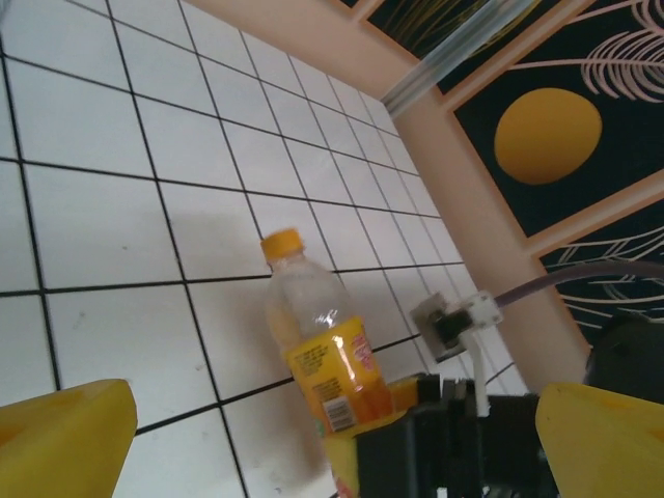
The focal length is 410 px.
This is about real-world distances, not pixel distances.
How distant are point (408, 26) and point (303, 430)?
72.0 cm

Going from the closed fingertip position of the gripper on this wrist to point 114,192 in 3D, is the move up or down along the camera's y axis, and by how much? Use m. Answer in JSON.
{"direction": "up", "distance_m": 0.081}

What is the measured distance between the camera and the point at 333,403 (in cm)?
27.6

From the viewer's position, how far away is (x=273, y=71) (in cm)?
61.5

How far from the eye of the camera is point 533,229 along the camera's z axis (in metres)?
0.772

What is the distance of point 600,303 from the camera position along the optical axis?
70.6 centimetres

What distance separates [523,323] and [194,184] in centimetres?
66.6

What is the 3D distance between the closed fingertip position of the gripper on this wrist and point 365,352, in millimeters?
202

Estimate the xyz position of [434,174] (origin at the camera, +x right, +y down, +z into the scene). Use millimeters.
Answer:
(227, -166, 892)

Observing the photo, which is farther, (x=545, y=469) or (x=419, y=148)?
(x=419, y=148)

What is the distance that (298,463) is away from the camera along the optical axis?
0.326m

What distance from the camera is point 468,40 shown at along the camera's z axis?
2.696 ft

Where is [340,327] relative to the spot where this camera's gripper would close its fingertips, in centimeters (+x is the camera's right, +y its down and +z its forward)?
(0.6, 1.8, 19.0)

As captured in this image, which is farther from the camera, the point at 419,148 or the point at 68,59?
the point at 419,148

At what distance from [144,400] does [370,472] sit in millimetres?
152

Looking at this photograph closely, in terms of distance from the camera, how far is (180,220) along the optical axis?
14.17 inches

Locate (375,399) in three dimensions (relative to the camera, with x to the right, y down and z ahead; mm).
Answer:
(31, 102, 282)

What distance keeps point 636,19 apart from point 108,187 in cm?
82.8

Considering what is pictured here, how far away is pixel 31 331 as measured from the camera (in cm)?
24.2

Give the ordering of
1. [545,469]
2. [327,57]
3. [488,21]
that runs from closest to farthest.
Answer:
[545,469]
[327,57]
[488,21]

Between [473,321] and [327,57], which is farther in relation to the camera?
[327,57]

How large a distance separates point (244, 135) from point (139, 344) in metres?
0.289

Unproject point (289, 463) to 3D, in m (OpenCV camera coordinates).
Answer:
(-0.032, 0.167, 0.321)

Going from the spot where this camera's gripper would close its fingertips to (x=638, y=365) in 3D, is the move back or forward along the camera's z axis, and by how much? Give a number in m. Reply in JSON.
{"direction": "forward", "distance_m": 0.094}

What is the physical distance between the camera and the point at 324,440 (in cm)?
27.6

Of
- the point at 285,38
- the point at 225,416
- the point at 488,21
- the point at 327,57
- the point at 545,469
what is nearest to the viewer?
the point at 545,469

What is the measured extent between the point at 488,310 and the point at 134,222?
27.1 centimetres
